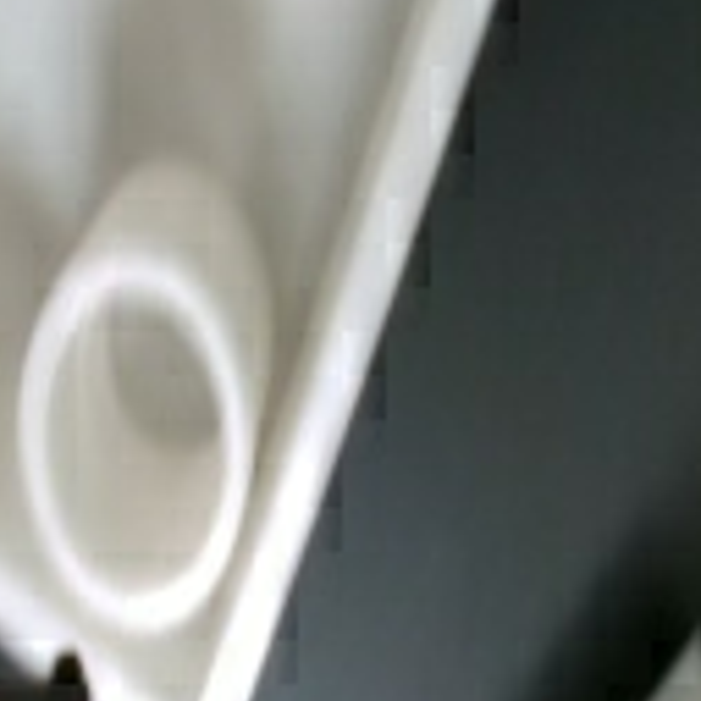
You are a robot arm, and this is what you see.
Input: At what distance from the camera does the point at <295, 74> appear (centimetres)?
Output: 14
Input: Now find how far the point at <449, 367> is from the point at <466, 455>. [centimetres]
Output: 1
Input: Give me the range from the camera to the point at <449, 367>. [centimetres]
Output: 15
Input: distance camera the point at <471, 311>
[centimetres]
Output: 15
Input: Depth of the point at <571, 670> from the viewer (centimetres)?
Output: 16
